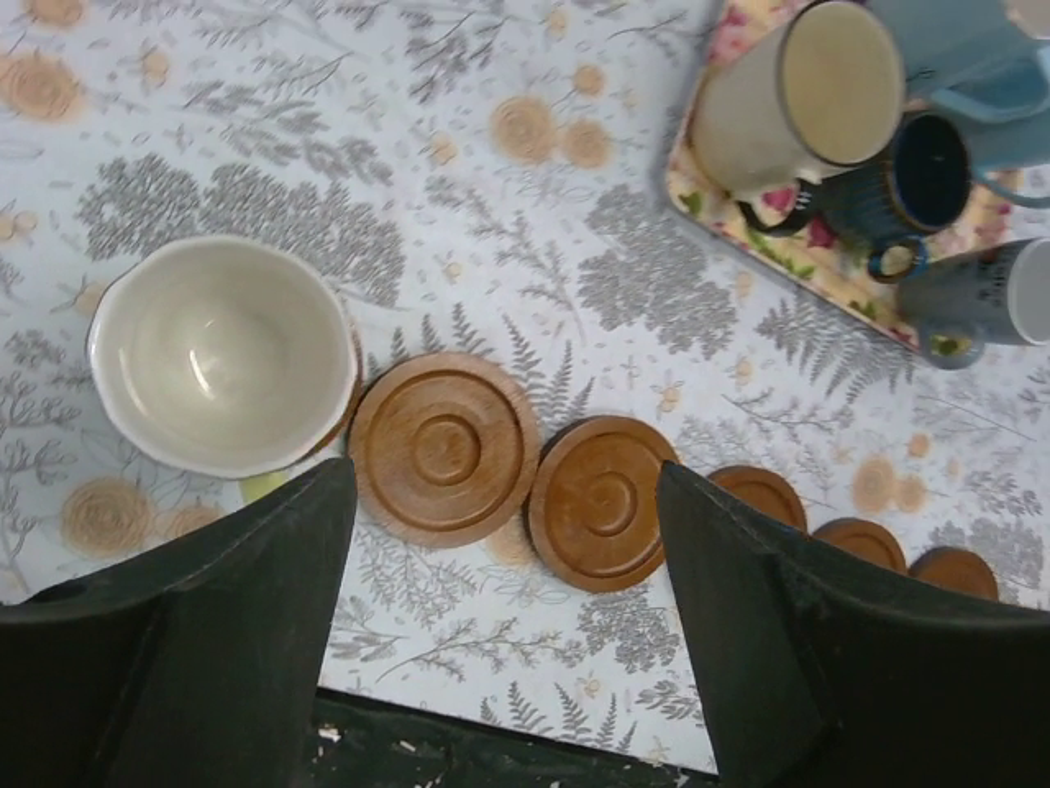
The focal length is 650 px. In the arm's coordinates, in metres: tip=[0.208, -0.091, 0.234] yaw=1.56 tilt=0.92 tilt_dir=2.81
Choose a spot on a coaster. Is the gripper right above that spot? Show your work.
Coaster: pixel (447, 427)
Where the gripper would land: (358, 425)
Gap right in the image ≈ 0.049 m
Gap up in the image ≈ -0.002 m
Image right, in the arm's axes = (cos(yaw), sin(yaw)) = (cos(1.56), sin(1.56)) = (0.011, 1.000)
Image up, in the arm's axes = (-sin(yaw), cos(yaw)) = (-1.000, 0.011)
Move = gap right × image right + gap up × image up = 0.049 × (0.011, 1.000) + (-0.002) × (-1.000, 0.011) = (0.003, 0.049) m
Goal = tip + move = (0.208, -0.091) + (0.003, 0.049) = (0.211, -0.042) m
Distance to move = √(0.003² + 0.049²) = 0.049 m
Lined up (within 0.02 m)? 0.049 ≥ 0.02, so no
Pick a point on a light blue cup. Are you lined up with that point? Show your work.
Light blue cup: pixel (972, 53)
Where the gripper would land: (358, 425)
Gap right in the image ≈ 0.338 m
Gap up in the image ≈ 0.220 m
Image right, in the arm's axes = (cos(yaw), sin(yaw)) = (cos(1.56), sin(1.56)) = (0.011, 1.000)
Image up, in the arm's axes = (-sin(yaw), cos(yaw)) = (-1.000, 0.011)
Move = gap right × image right + gap up × image up = 0.338 × (0.011, 1.000) + 0.220 × (-1.000, 0.011) = (-0.216, 0.340) m
Goal = tip + move = (0.208, -0.091) + (-0.216, 0.340) = (-0.008, 0.249) m
Distance to move = √((-0.216)² + 0.340²) = 0.403 m
Lined up (within 0.02 m)? 0.403 ≥ 0.02, so no
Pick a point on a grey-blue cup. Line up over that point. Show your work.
Grey-blue cup: pixel (975, 299)
Where the gripper would land: (358, 425)
Gap right in the image ≈ 0.382 m
Gap up in the image ≈ 0.081 m
Image right, in the arm's axes = (cos(yaw), sin(yaw)) = (cos(1.56), sin(1.56)) = (0.011, 1.000)
Image up, in the arm's axes = (-sin(yaw), cos(yaw)) = (-1.000, 0.011)
Move = gap right × image right + gap up × image up = 0.382 × (0.011, 1.000) + 0.081 × (-1.000, 0.011) = (-0.077, 0.383) m
Goal = tip + move = (0.208, -0.091) + (-0.077, 0.383) = (0.131, 0.292) m
Distance to move = √((-0.077)² + 0.383²) = 0.391 m
Already lined up (within 0.02 m)? 0.391 ≥ 0.02, so no
